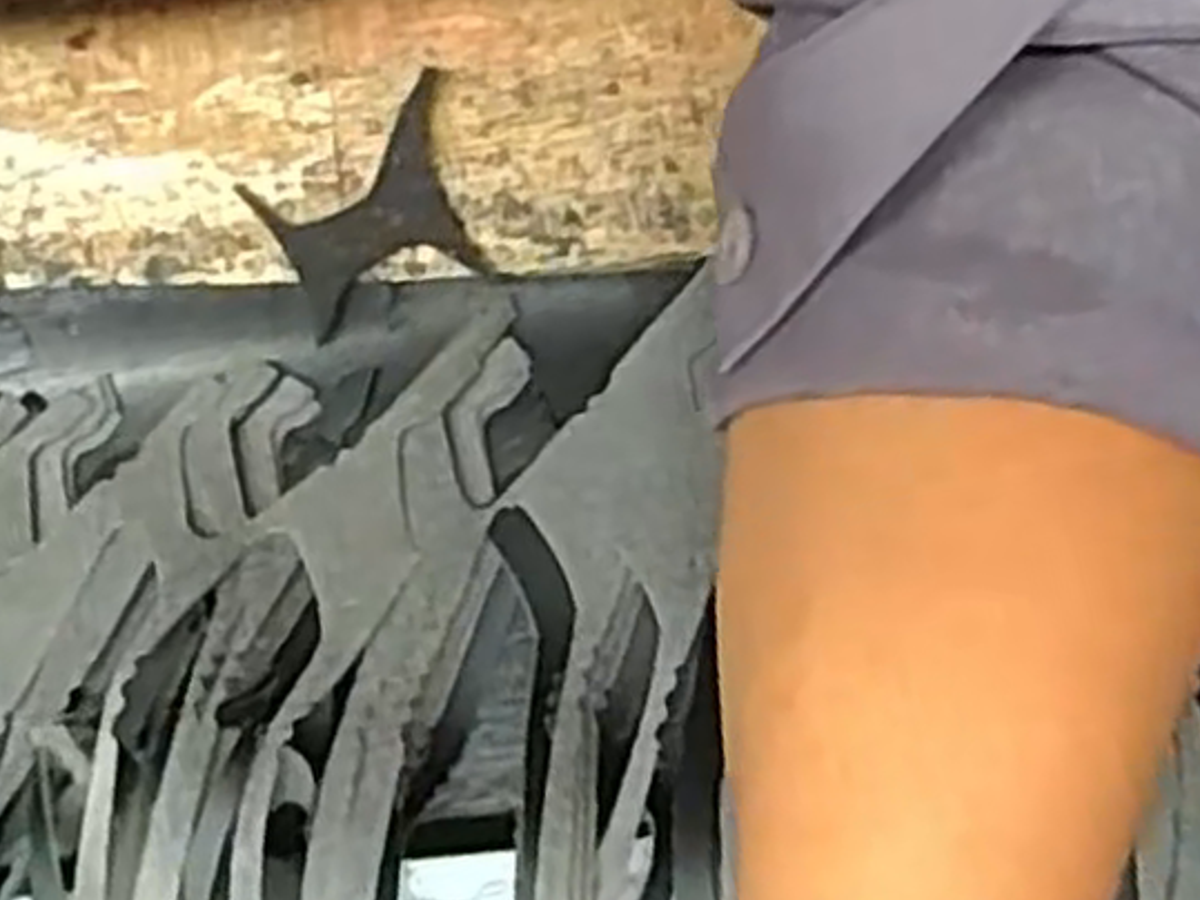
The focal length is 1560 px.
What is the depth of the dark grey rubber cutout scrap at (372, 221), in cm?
33.6
